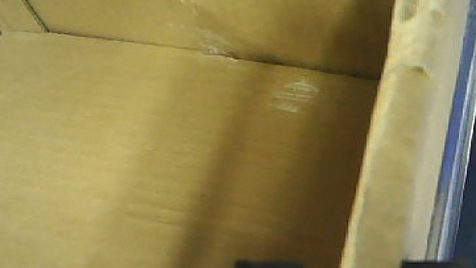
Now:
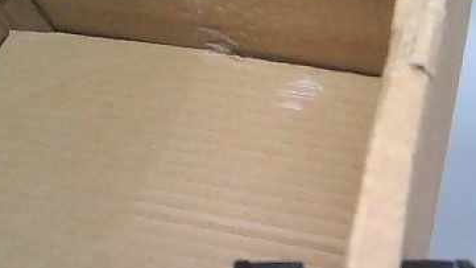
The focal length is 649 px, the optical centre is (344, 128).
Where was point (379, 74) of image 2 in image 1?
[376, 76]
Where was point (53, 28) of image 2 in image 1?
[46, 29]
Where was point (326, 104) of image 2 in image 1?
[322, 108]
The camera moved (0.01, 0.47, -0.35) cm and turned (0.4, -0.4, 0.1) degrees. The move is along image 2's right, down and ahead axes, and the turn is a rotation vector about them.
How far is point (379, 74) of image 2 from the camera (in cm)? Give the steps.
In image 1: (376, 76)
Lens distortion: small
Corrected for the turn = (376, 76) rotated by (-0.4, 0.4, -0.1) degrees = (380, 80)
Disparity in y = 80 − 74 = 6 px, too small to triangulate
Depth by eye ≈ 36.8 cm
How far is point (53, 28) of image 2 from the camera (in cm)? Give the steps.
In image 1: (46, 29)
Lens distortion: small
Corrected for the turn = (46, 29) rotated by (-0.4, 0.4, -0.1) degrees = (52, 34)
Disparity in y = 34 − 28 = 6 px, too small to triangulate
Depth by eye ≈ 39.9 cm
